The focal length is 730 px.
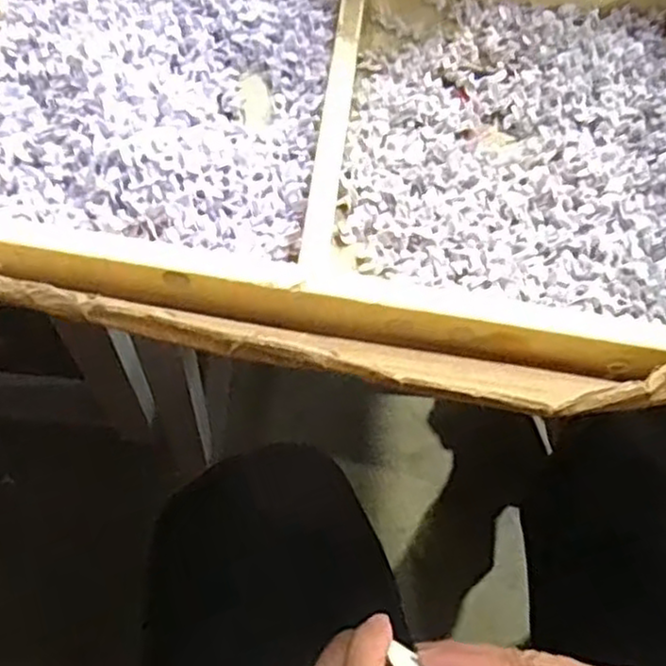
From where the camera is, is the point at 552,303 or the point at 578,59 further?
the point at 578,59

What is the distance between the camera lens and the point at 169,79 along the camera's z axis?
289mm

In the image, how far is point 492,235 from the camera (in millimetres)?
293

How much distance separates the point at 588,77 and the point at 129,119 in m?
0.20

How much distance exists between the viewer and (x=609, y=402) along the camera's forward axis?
24.7cm

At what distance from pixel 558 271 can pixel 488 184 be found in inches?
1.80

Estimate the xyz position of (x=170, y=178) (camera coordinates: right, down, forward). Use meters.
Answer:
(-0.062, -0.059, 0.269)

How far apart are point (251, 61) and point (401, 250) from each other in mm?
114

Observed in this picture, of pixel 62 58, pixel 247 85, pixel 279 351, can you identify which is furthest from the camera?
pixel 247 85

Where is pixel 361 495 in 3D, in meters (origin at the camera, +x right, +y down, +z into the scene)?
(0.038, 0.224, 1.019)

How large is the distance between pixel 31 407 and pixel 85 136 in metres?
0.79

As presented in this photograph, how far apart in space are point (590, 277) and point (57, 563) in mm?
889

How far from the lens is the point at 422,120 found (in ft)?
1.02

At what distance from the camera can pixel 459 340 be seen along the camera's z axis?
271 millimetres

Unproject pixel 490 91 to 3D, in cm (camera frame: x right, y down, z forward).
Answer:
(6.9, -10.8, 32.3)

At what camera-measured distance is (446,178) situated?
11.61 inches

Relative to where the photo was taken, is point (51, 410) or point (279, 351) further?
point (51, 410)

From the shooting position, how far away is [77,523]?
0.99m

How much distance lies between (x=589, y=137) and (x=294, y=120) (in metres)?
0.13

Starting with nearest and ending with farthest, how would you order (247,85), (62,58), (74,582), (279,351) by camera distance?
(279,351) < (62,58) < (247,85) < (74,582)

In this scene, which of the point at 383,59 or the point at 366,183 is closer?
the point at 366,183

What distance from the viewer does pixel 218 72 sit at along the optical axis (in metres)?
0.31

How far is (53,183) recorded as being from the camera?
0.874ft
